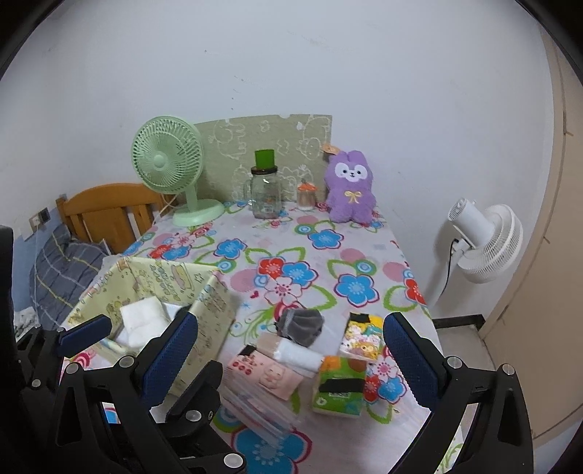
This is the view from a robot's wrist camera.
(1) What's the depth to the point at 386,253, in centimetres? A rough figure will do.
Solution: 47
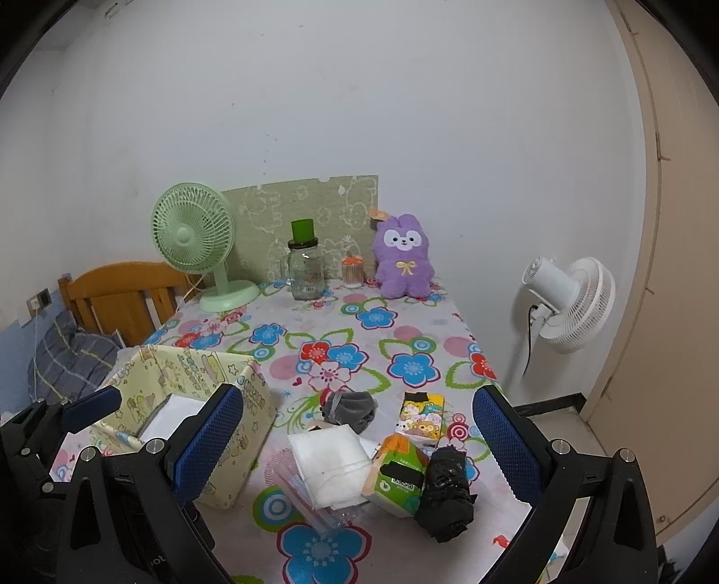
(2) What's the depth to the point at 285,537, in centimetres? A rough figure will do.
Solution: 19
